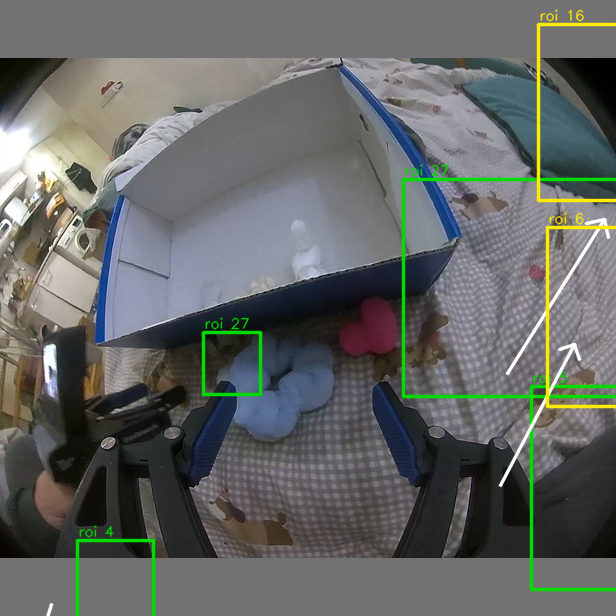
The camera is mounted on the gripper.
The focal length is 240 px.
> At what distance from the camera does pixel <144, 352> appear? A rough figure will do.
About 298 millimeters
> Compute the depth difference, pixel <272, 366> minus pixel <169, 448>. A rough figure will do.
About 124 millimeters
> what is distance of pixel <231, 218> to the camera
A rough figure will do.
About 288 millimeters
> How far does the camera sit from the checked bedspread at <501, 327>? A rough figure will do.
About 141 millimeters
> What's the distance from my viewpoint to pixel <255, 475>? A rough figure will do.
About 164 millimeters
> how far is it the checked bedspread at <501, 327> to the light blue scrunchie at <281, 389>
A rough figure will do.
About 184 millimeters
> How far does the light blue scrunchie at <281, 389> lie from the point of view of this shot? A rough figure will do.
About 179 millimeters
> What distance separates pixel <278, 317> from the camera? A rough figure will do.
About 195 millimeters
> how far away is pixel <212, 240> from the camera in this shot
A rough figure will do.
About 295 millimeters
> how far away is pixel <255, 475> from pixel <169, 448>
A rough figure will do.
About 130 millimeters
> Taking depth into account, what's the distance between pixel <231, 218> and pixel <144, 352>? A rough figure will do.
About 237 millimeters
